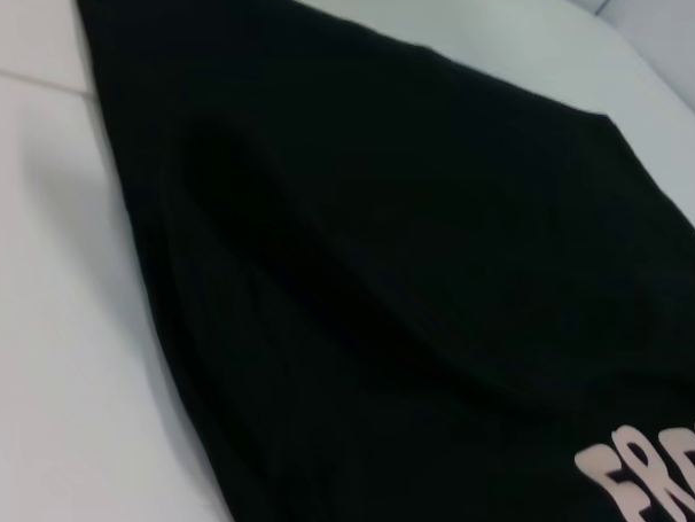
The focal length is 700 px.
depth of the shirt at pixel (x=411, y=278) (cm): 33.1
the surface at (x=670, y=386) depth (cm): 39.1
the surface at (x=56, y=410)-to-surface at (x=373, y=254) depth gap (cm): 12.9
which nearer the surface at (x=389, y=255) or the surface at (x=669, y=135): surface at (x=389, y=255)
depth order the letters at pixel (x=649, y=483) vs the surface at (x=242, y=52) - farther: surface at (x=242, y=52)
